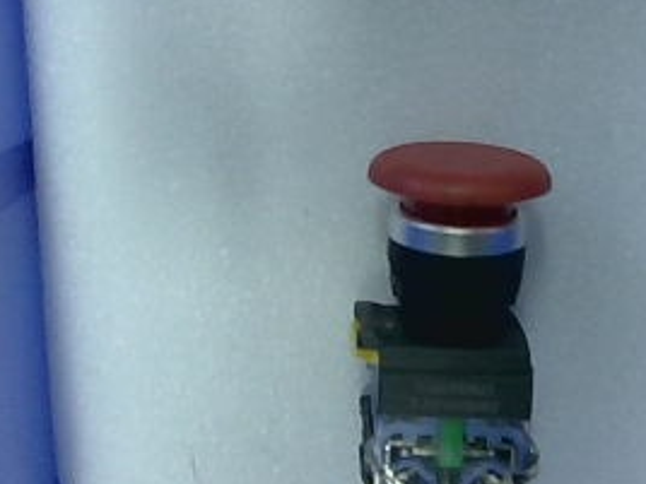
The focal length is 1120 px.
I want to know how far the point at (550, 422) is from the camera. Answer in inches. The depth is 10.6 inches.
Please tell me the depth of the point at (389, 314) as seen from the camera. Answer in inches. About 9.8 inches from the camera.
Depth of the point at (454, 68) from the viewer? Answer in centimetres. 25.0 centimetres from the camera.
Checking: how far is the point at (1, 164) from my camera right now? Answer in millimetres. 237 millimetres.
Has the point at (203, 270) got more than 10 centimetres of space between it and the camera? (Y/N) Y
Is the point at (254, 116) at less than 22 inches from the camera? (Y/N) Y
